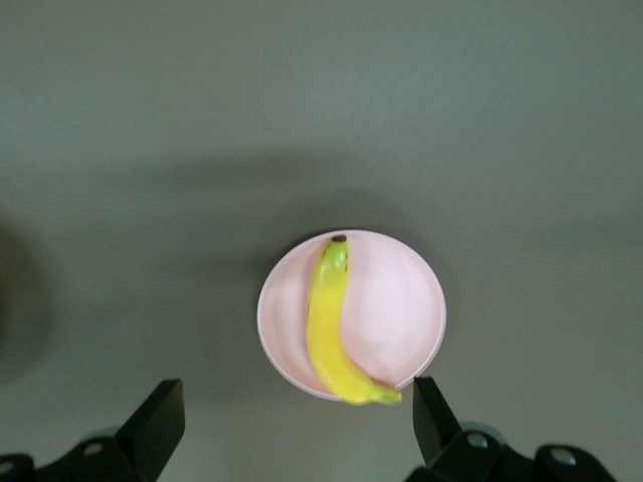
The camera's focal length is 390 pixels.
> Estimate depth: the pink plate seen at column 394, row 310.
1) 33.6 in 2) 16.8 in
2)
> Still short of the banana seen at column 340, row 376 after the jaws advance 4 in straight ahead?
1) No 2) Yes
2)
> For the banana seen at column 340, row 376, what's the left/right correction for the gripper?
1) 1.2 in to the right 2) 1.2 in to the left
1)
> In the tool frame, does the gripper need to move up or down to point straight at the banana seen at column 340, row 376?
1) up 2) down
2)
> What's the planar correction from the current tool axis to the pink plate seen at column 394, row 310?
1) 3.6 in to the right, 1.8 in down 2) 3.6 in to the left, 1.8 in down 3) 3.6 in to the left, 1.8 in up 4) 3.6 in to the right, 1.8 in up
1)
